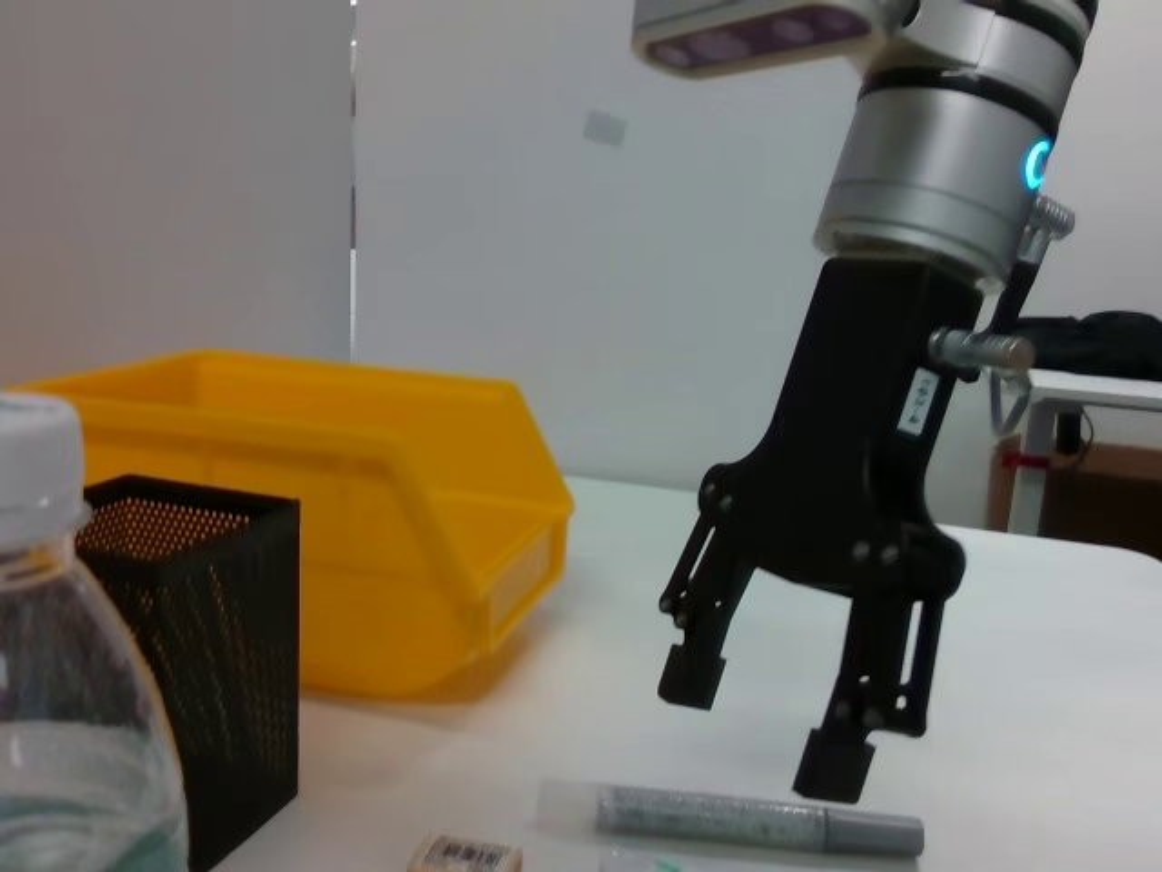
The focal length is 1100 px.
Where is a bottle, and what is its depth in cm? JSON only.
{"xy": [73, 691], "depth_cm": 17.7}
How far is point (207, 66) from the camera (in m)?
0.676
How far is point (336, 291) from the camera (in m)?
0.860
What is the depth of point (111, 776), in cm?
18.0
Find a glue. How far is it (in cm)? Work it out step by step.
Pixel: (727, 820)
Edges: (539, 803), (922, 839)
Apparent size = √((922 - 539)² + (839 - 803)²) = 385 px
Actual size ≈ 12.9 cm
Distance from the camera = focal length × actual size / apparent size = 1100 × 12.9 / 385 = 36.9 cm
